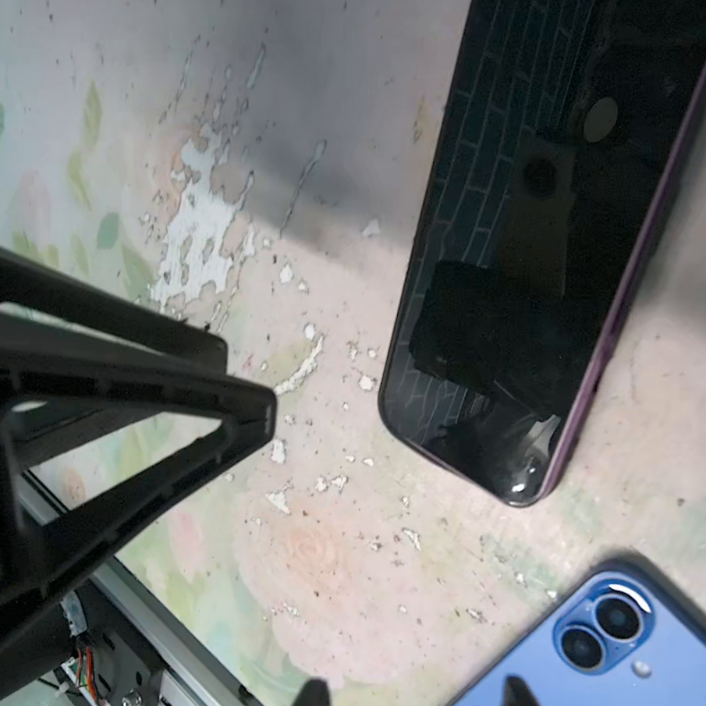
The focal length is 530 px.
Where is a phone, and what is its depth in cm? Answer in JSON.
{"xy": [603, 19], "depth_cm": 14.1}
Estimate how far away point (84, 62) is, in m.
0.271
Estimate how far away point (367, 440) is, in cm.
22.3
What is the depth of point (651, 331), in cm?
16.0
